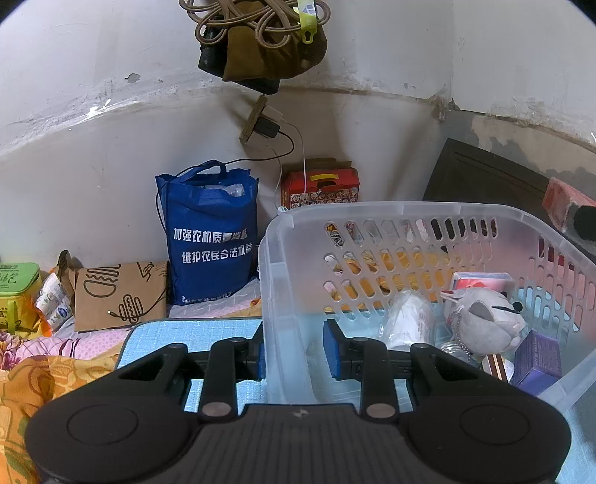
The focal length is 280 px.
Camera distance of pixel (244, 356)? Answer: approx. 9 cm
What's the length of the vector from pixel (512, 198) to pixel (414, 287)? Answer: approx. 89 cm
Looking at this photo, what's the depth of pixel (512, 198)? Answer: approx. 77 cm
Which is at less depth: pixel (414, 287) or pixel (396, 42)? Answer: pixel (414, 287)
